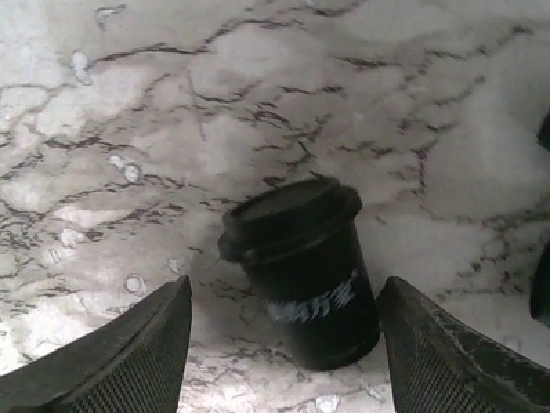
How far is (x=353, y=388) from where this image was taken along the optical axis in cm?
15.5

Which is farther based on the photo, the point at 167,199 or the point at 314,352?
the point at 167,199

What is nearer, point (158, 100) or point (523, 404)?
point (523, 404)

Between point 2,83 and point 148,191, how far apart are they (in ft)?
0.17

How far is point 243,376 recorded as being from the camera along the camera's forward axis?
0.519 ft

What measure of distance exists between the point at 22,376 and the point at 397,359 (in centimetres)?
8.0

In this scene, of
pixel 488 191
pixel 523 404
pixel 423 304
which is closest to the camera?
pixel 523 404

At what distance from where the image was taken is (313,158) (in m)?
0.15

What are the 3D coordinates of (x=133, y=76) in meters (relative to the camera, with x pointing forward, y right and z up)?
(0.154, -0.039, 0.036)

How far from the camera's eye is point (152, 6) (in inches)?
5.96

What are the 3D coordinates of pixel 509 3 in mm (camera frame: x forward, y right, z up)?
(142, 62, 53)

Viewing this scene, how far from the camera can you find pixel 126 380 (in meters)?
0.09

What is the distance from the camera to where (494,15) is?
142mm

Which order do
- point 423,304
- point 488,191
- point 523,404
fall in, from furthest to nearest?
point 488,191 → point 423,304 → point 523,404

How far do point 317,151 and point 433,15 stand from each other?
0.154 ft

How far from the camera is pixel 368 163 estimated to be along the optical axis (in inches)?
5.87

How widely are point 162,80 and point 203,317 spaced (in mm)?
68

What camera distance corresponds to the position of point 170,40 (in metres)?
0.15

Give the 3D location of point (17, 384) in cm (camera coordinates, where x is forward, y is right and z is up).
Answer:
(7.7, -3.7, -2.5)

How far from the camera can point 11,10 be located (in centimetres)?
15.6

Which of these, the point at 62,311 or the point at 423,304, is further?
the point at 62,311

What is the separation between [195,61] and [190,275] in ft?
0.20
